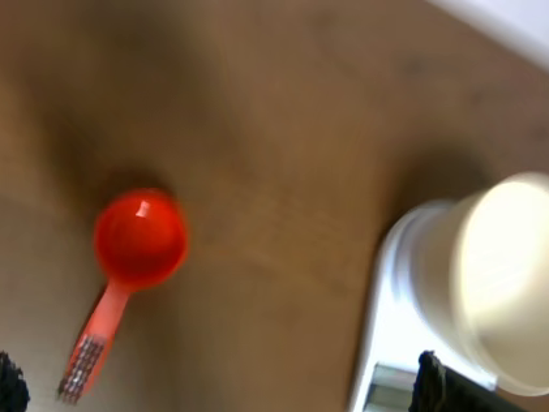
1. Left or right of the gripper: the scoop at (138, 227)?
left
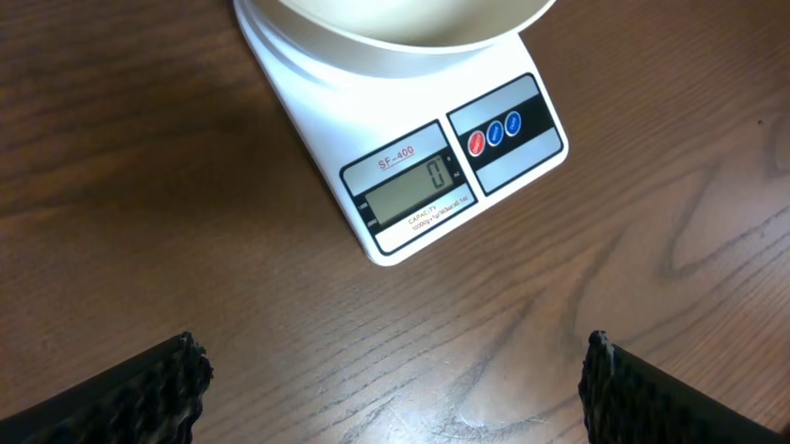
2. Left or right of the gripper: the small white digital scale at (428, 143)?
right
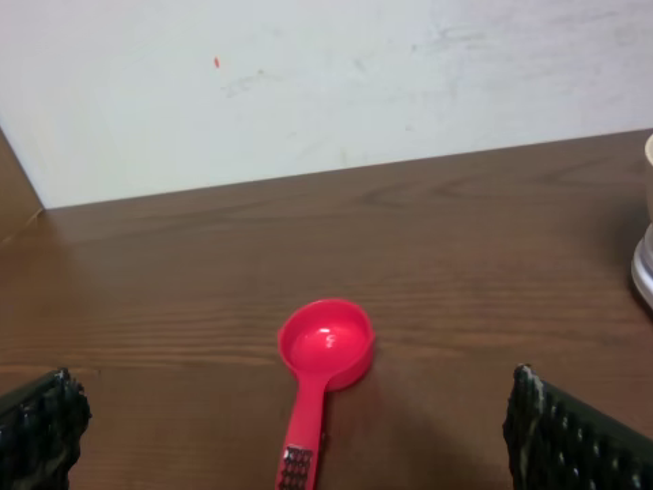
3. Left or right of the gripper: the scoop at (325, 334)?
right
